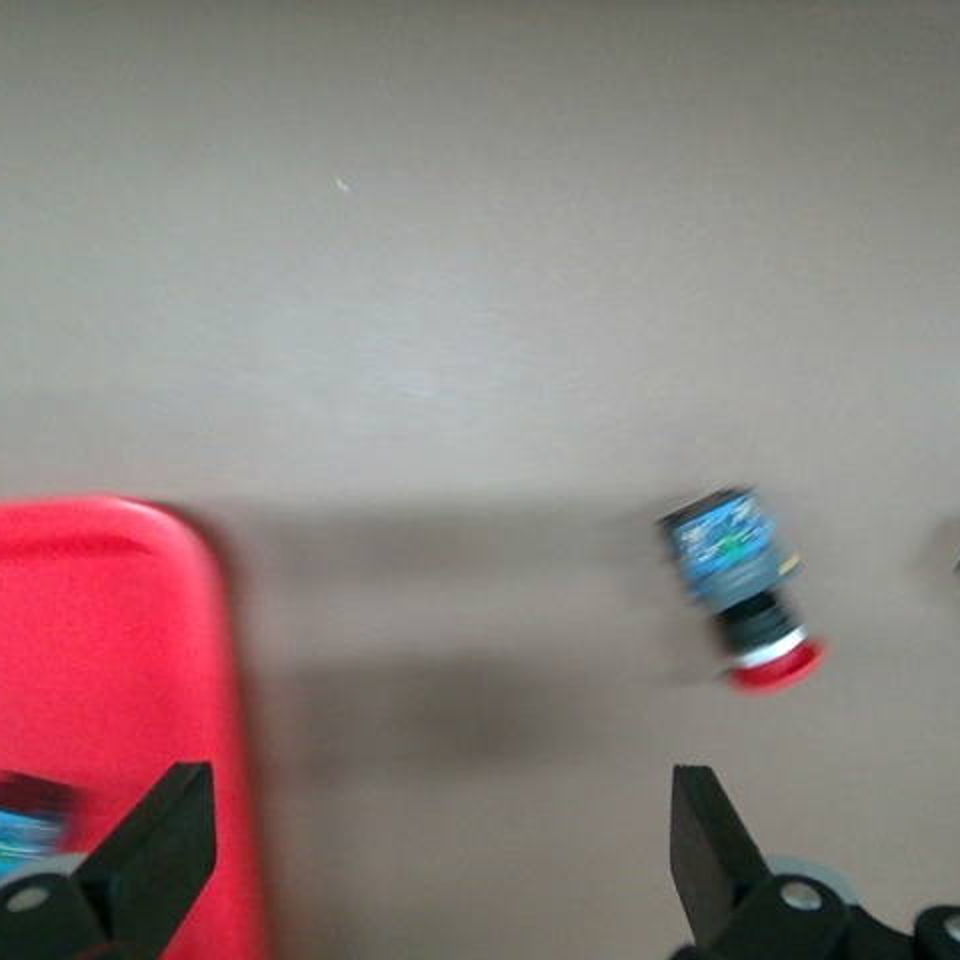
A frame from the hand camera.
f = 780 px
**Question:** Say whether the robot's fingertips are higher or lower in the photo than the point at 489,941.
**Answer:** higher

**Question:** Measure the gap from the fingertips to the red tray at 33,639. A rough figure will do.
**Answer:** 227 mm

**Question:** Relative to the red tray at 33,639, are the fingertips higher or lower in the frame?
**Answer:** lower

